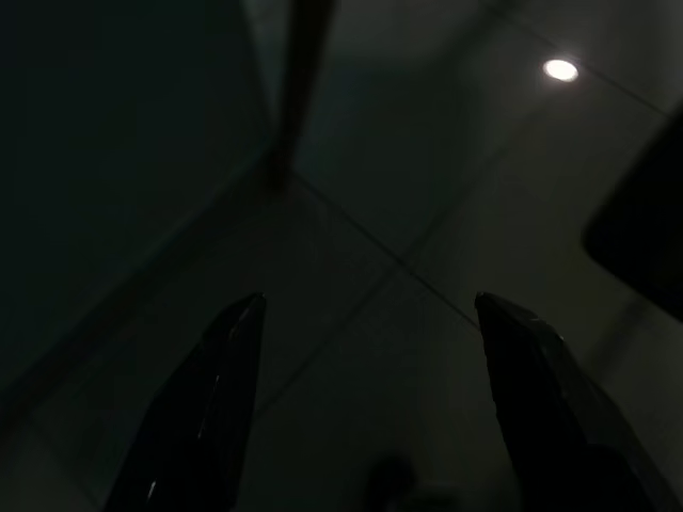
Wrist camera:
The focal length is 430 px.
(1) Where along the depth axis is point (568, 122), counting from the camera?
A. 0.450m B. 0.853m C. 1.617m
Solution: B.
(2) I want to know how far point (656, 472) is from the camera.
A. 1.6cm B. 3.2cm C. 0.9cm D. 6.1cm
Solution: D.
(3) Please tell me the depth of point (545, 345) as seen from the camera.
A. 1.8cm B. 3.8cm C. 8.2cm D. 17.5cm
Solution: C.
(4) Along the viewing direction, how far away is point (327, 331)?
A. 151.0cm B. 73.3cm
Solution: B.
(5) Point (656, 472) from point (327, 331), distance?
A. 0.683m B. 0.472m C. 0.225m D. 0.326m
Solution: A.
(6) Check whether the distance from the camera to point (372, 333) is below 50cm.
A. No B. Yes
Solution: A.
